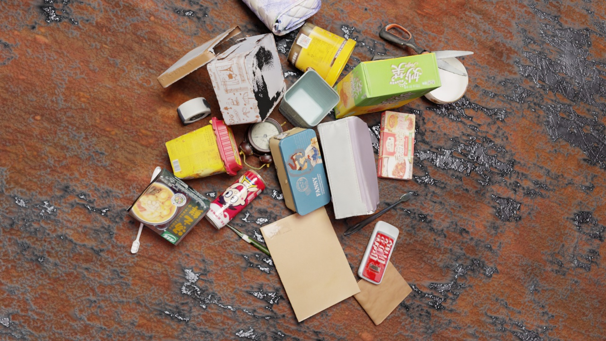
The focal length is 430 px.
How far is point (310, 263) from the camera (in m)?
0.920
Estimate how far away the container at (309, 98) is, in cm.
91.8
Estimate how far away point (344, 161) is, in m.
0.865
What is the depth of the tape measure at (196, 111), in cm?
89.0
